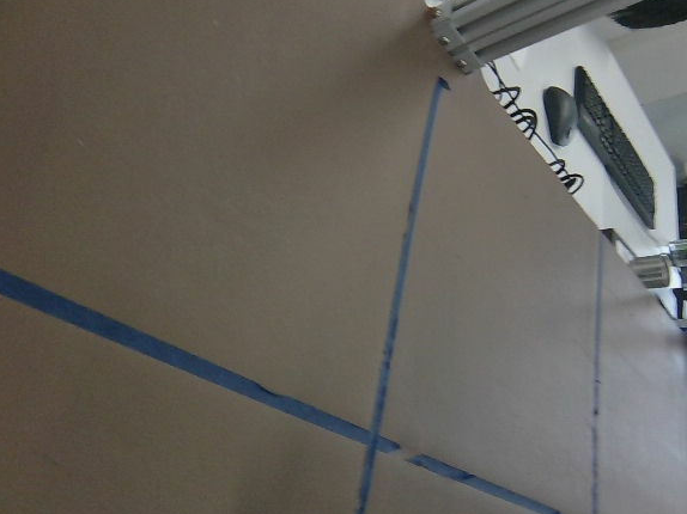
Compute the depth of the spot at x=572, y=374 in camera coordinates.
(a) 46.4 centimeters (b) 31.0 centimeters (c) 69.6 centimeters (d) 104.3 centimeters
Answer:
c
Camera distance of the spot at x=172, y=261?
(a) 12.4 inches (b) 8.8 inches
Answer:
a
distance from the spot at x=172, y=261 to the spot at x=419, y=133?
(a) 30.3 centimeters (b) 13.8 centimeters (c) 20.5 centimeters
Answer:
a
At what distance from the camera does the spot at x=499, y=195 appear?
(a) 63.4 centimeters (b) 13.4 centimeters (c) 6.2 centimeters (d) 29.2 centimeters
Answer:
a
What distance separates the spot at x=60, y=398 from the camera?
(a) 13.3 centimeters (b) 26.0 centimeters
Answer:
b
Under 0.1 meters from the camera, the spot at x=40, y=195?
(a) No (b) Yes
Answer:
a
